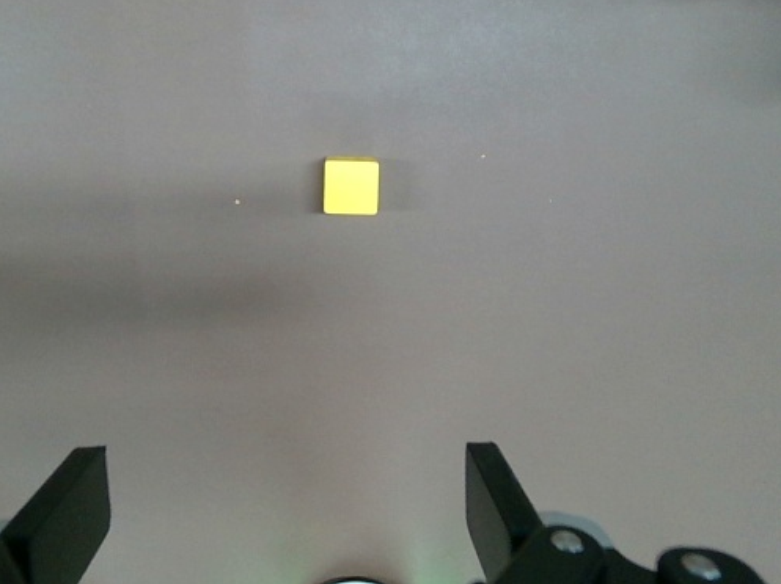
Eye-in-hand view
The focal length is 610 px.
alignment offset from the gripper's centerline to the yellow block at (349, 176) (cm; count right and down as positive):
[+3.5, -6.7]
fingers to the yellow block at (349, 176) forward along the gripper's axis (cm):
40.7
